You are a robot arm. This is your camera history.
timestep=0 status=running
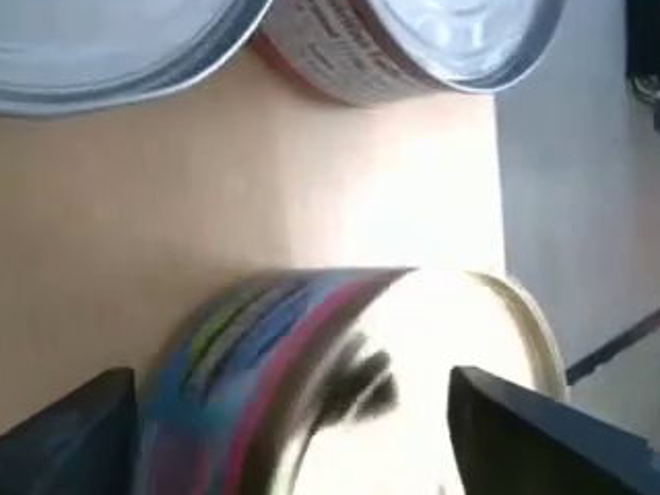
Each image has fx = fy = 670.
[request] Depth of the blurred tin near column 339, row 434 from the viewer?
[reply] Approximately 100mm.
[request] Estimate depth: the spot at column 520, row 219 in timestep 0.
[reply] Around 1912mm.
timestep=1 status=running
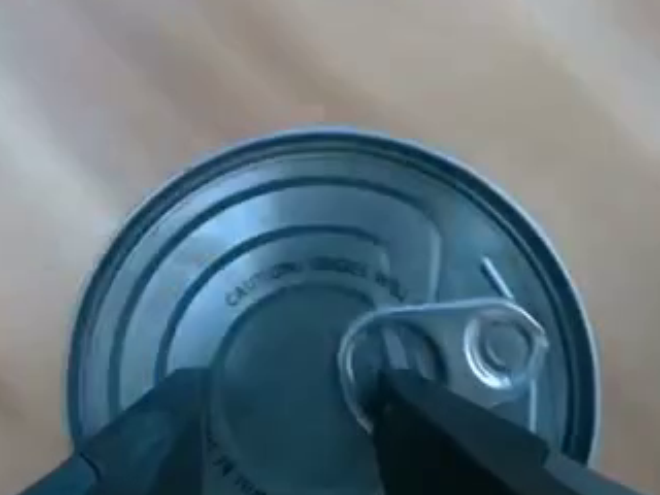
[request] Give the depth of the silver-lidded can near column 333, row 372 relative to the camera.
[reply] 125mm.
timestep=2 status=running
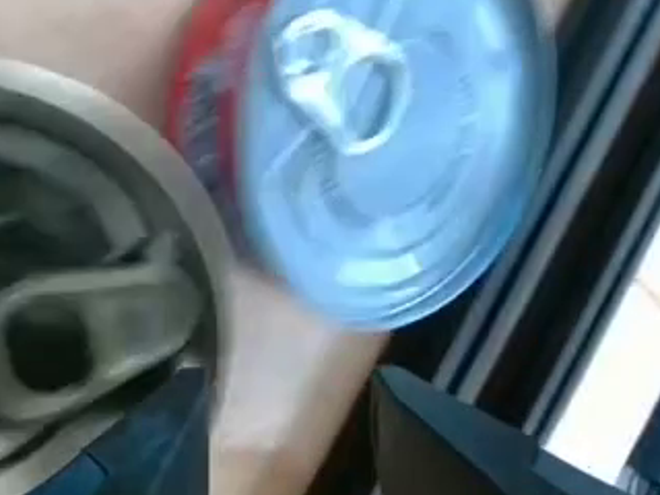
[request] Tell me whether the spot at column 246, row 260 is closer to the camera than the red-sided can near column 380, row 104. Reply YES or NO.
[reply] NO
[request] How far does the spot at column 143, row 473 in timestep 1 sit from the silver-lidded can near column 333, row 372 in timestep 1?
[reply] 62mm or so.
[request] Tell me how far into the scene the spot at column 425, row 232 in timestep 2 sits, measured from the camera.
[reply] Somewhere near 153mm.
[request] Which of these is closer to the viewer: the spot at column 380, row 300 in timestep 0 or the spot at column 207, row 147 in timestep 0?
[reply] The spot at column 380, row 300 in timestep 0 sits closer.
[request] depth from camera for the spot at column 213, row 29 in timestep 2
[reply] It's roughly 128mm from the lens.
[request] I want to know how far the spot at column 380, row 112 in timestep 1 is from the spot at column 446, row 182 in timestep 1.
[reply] roughly 21mm
